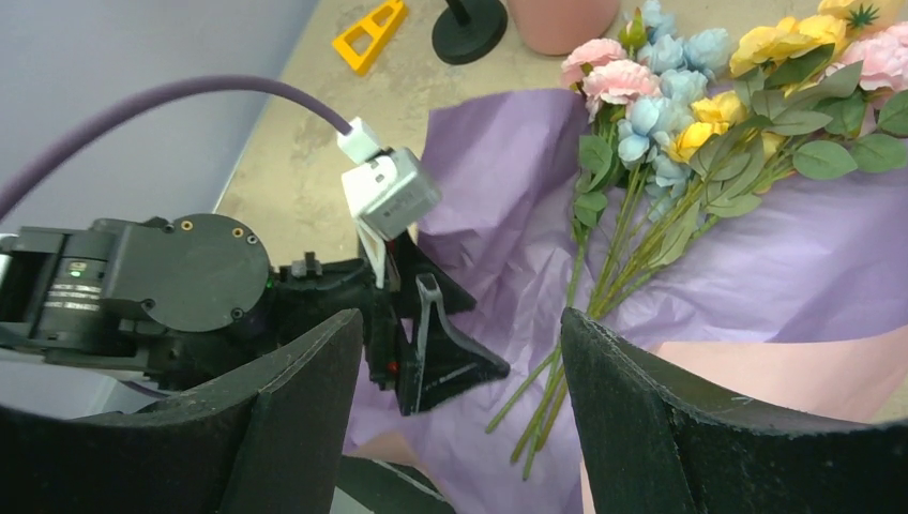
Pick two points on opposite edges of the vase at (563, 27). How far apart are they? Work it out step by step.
Physical size ≈ 10.3 cm
Opposite edges: (517, 27), (607, 27)
Size in pixels = 607 - 517 = 90 px
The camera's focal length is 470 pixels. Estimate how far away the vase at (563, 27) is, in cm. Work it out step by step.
Depth = focal length · physical size / size in pixels = 470 · 10.3 / 90 = 53.8 cm
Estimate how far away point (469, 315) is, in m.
0.51
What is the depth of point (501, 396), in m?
0.47
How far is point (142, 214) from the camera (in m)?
0.72
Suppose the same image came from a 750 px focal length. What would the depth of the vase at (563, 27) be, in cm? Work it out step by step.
Depth = focal length · physical size / size in pixels = 750 · 10.3 / 90 = 85.8 cm
